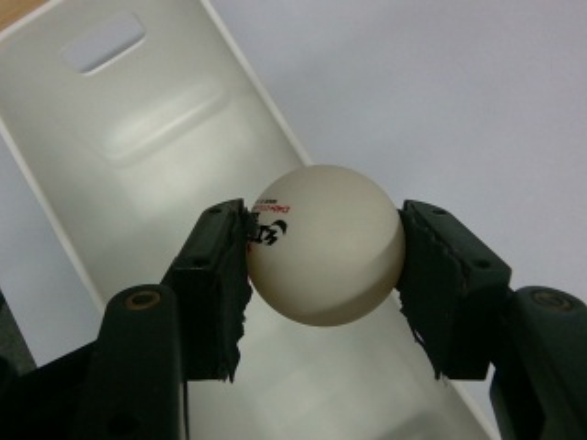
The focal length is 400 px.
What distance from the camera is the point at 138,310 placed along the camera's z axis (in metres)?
0.067

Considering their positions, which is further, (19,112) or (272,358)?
(272,358)

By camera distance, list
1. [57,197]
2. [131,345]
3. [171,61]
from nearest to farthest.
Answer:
[131,345] < [57,197] < [171,61]

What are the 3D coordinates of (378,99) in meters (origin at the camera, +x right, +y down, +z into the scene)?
(0.052, -0.073, 0.244)

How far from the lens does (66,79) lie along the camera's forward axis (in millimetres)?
194

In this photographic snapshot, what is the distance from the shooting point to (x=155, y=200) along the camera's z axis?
24.1cm

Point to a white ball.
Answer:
(323, 244)

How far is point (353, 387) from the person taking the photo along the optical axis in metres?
0.221

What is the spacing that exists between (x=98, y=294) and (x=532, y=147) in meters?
0.241

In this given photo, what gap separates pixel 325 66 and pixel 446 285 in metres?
0.204

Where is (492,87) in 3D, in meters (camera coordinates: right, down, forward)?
(0.120, -0.080, 0.241)

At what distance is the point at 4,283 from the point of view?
24.5cm

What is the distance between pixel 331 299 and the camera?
0.088 m

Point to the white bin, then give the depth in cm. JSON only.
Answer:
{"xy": [125, 154], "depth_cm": 24.5}

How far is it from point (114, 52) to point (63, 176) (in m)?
0.118

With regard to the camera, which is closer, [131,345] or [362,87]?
[131,345]

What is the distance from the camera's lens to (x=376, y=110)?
243 mm

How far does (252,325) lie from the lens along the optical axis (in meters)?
0.229

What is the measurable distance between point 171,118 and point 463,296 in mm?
219
